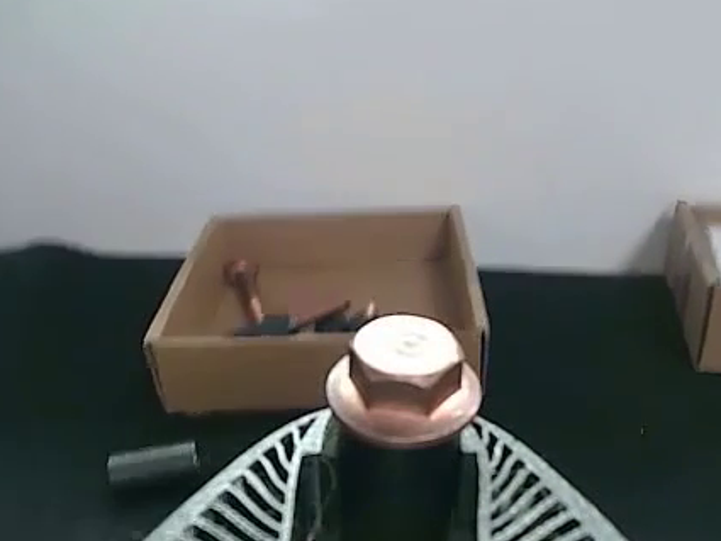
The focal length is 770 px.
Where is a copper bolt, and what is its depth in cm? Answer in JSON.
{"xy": [404, 370], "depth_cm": 11.1}
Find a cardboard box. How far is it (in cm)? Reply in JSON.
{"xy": [190, 362], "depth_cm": 35.8}
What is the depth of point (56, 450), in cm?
37.3
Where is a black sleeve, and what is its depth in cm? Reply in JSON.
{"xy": [394, 507], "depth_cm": 11.8}
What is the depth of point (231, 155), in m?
0.487
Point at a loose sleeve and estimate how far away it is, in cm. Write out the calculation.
Position in the image: (155, 460)
Endpoints: (108, 473), (197, 455)
Span in the image = sqrt((197 - 108)**2 + (473 - 455)**2) = 91 px
Real span ~ 3.7 cm
Depth = focal length * real span / span in the image = 770 * 3.7 / 91 = 31.3 cm
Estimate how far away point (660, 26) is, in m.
0.420
